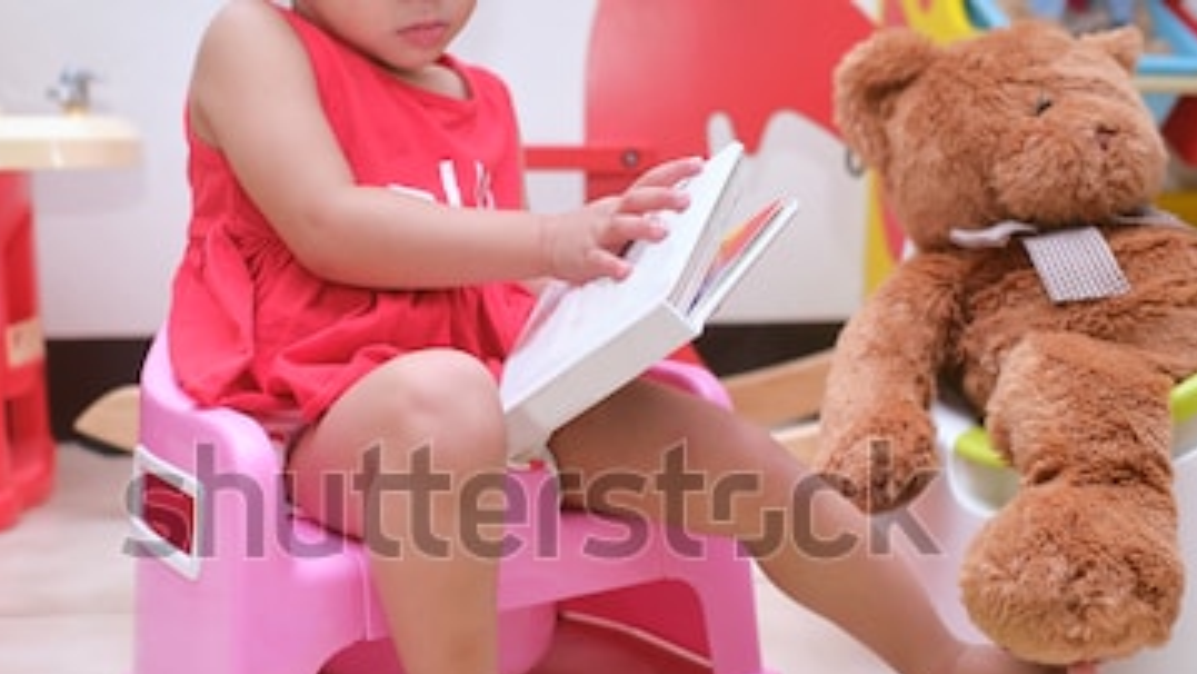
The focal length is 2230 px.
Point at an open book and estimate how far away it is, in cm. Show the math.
Position in the image: (635, 308)
Opposite edges: (508, 425), (791, 198)
Size in pixels = √((791 − 508)² + (425 − 198)²) = 363 px
Physical size ≈ 20.8 cm
Distance from the camera = focal length × physical size ÷ size in pixels = 2230 × 20.8 ÷ 363 = 127.8 cm
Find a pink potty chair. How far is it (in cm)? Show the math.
Position in the image: (328, 615)
Opposite edges: (141, 622), (748, 582)
Size in pixels = √((748 − 141)² + (622 − 582)²) = 608 px
Physical size ≈ 37.1 cm
Distance from the camera = focal length × physical size ÷ size in pixels = 2230 × 37.1 ÷ 608 = 136.1 cm
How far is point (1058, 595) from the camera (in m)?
1.321
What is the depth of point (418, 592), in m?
1.320
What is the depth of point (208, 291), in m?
1.464
